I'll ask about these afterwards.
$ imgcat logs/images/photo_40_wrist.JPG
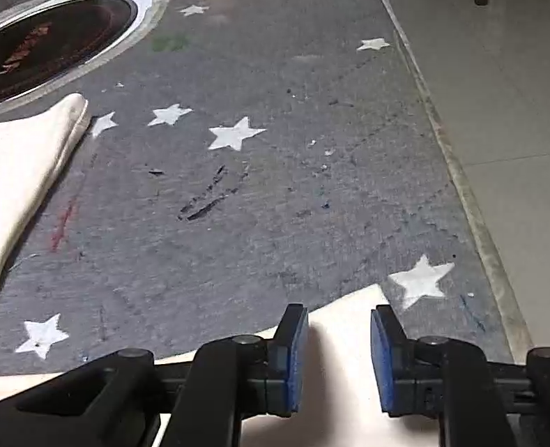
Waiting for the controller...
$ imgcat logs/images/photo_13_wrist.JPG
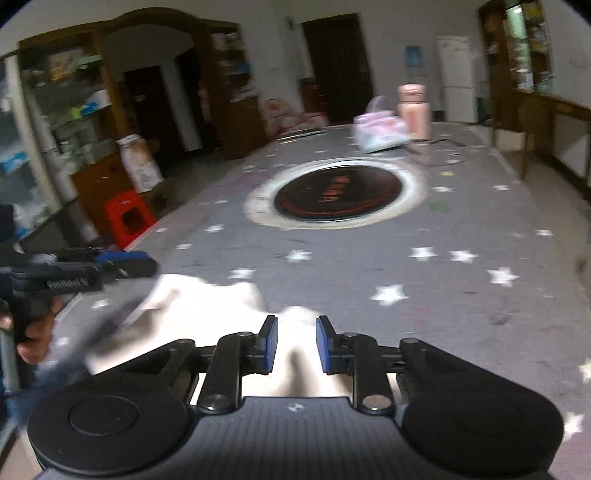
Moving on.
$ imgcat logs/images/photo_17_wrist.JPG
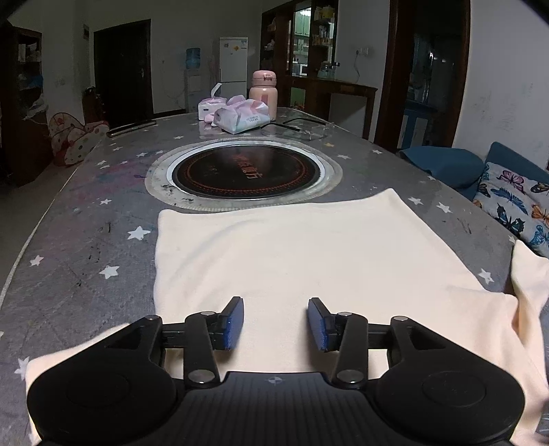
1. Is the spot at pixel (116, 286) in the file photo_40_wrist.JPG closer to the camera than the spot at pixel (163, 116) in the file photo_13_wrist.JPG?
Yes
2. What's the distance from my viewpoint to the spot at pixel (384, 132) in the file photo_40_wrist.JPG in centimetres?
26.2
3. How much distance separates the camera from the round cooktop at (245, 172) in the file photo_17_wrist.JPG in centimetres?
37.7
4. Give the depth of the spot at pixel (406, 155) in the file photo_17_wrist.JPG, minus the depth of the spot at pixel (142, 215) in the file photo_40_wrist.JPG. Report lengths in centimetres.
84.7
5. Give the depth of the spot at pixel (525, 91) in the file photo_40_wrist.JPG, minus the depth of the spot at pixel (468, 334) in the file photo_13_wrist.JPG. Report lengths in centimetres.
124.0
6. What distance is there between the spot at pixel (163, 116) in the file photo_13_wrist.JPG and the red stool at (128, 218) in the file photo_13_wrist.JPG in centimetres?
328.1
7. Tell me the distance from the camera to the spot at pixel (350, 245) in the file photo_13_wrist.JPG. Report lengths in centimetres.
31.2
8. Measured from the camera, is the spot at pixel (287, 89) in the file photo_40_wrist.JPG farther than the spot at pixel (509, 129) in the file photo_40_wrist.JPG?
No
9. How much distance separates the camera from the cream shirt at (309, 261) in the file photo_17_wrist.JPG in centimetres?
21.0
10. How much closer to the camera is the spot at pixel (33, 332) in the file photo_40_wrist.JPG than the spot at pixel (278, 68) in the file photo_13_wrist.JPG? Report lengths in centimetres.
322.4
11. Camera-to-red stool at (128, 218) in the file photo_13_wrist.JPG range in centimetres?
173.8
